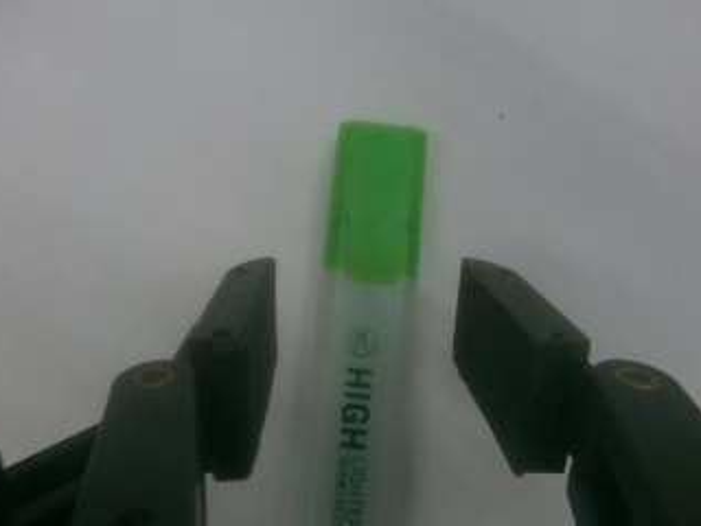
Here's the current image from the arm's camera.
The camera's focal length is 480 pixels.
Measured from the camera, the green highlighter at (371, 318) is 0.132 meters away.
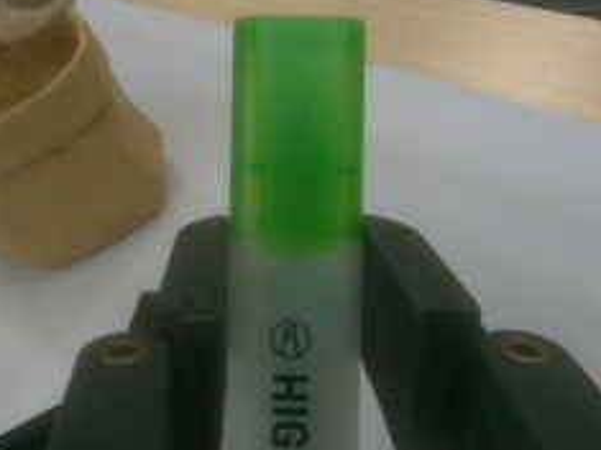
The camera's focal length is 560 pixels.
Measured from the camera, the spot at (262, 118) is 0.091 meters away.
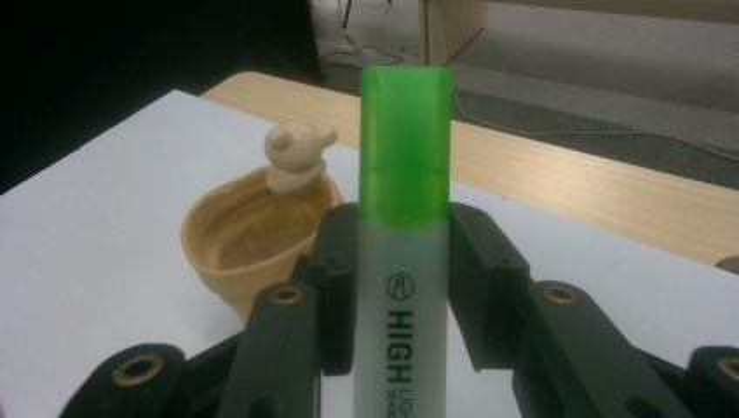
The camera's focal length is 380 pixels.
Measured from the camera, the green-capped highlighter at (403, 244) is 0.091 meters away.
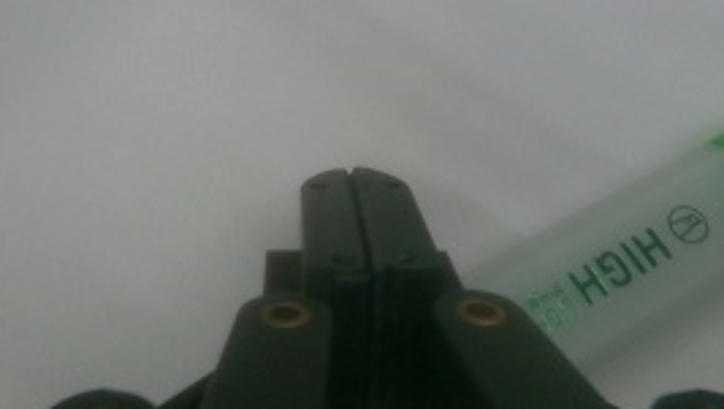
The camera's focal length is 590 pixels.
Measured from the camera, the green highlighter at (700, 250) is 0.135 meters away.
